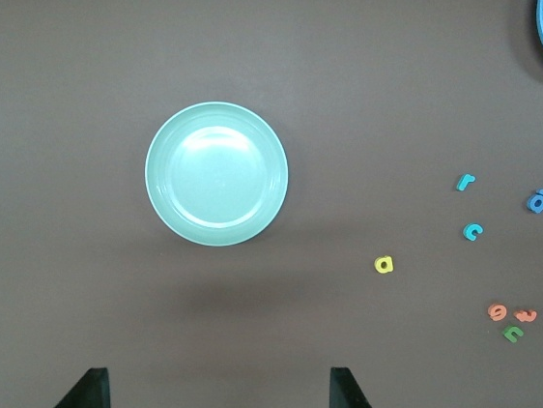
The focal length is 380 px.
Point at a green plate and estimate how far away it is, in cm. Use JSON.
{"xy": [216, 174], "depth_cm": 53.2}
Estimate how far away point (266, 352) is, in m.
0.596
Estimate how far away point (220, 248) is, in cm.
56.1
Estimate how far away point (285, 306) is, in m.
0.581
